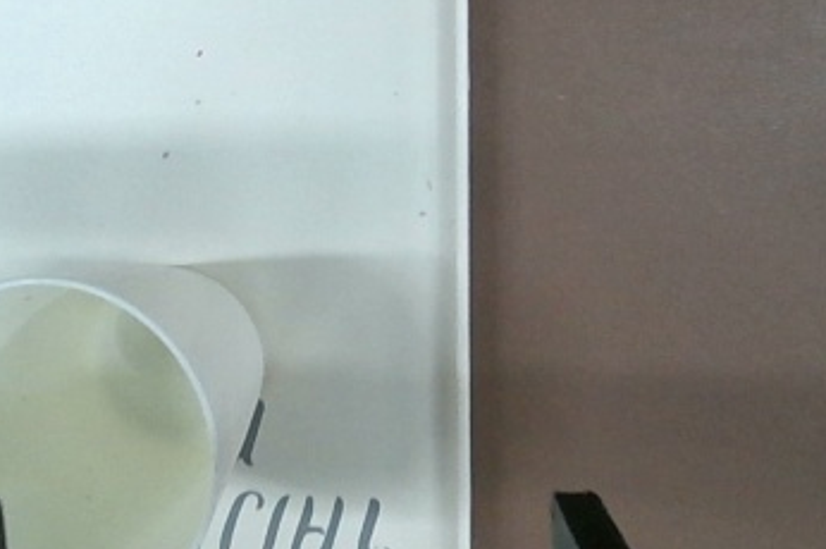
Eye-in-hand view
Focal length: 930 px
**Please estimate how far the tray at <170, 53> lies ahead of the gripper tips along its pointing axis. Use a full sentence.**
The along-axis distance from the fingertips to the tray at <170, 53> works out to 122 millimetres.

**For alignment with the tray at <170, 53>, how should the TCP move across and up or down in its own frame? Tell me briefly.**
It's 38 millimetres to the left and 83 millimetres up.

